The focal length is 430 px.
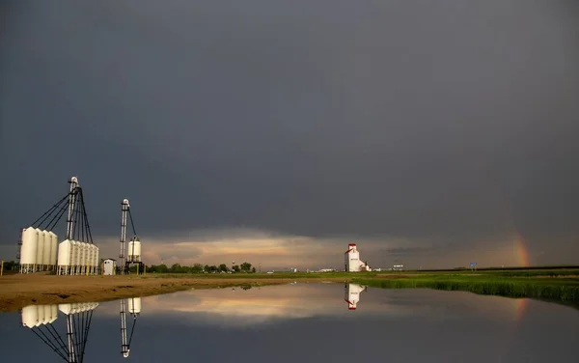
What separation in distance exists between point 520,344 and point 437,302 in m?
24.5

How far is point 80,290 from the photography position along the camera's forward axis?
157 ft

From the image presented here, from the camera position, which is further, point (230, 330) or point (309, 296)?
point (309, 296)

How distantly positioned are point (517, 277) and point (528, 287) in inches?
1134

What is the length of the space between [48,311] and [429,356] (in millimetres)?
28333

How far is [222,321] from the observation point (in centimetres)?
3030

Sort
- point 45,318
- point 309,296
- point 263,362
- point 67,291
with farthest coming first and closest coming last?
point 309,296 → point 67,291 → point 45,318 → point 263,362

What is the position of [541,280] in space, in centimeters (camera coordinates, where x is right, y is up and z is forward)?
(3885, -1523, 6562)

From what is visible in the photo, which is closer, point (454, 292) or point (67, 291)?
point (67, 291)

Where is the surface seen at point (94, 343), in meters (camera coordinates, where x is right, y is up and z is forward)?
(-9.96, -8.24, 21.73)

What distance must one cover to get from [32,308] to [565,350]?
37223mm

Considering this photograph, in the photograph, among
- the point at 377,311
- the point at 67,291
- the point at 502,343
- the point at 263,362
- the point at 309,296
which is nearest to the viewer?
the point at 263,362

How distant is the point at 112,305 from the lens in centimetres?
3959

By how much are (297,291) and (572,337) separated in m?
46.2

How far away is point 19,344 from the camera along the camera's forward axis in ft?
68.8

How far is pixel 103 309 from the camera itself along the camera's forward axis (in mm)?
35906

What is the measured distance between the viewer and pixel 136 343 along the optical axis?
22.2 meters

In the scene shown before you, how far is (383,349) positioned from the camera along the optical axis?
2112cm

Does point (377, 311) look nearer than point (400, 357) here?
No

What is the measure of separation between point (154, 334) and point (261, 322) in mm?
8183

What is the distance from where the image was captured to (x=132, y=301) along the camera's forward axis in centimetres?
4447

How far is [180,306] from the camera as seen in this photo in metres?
40.2

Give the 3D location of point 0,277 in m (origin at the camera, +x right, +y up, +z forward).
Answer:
(-44.96, -14.94, 66.31)
